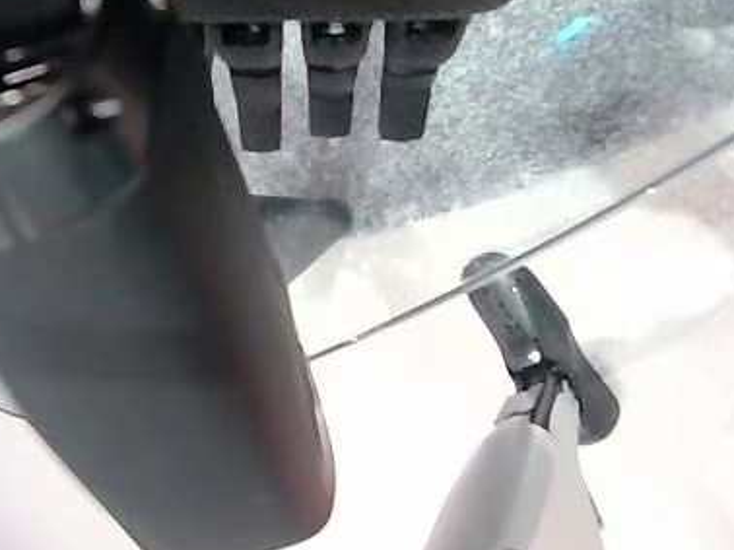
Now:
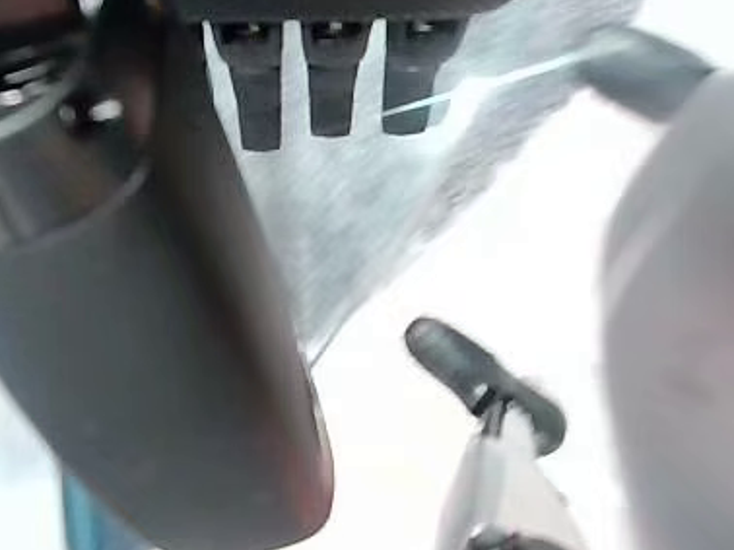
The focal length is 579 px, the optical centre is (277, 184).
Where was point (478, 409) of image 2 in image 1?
[523, 375]
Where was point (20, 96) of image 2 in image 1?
on the gripper
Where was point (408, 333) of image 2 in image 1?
[471, 265]
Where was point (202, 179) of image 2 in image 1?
on the gripper
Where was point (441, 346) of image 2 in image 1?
[507, 292]
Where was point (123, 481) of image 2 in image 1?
on the gripper
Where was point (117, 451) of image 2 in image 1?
on the gripper
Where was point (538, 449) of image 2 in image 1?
[579, 441]
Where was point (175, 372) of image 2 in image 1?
on the gripper
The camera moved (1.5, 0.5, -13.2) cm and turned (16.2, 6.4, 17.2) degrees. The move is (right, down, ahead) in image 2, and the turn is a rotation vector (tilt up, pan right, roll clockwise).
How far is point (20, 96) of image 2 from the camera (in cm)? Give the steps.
Same point in image 1: it moves with the camera, so can't triangulate
Estimated depth ≈ 5.0 cm
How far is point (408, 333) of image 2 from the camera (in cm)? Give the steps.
Same point in image 1: (471, 265)
Lens distortion: small
Corrected for the turn = (471, 265) rotated by (-16.2, -6.4, -17.2) degrees = (453, 379)
Disparity in y = 379 - 333 = 46 px
Pixels from centre = 379 - 184 = 195 px
Depth = (focal length * move down - pixels from centre * move ahead) / disparity = (579 * 0.5 - 195 * (-13.2)) / 46 = (289.5 - (-2574)) / 46 = 2863.5 / 46 = 62.2 cm
